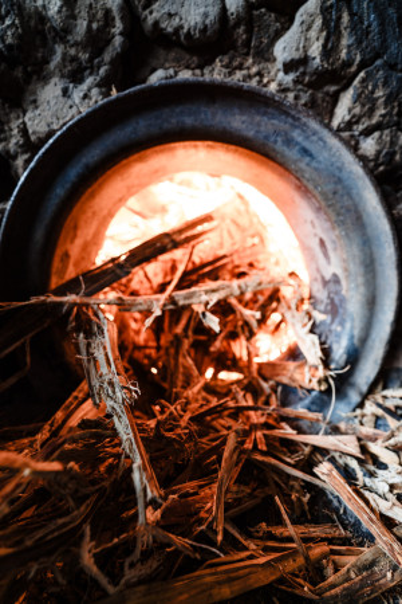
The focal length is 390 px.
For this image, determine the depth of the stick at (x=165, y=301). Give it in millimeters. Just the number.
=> 432
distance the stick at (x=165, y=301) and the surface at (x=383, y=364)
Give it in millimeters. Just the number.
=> 240
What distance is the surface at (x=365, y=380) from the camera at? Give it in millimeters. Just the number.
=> 400
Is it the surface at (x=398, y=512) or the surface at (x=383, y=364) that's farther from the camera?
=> surface at (x=383, y=364)
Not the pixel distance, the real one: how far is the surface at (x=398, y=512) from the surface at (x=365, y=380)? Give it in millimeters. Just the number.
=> 120
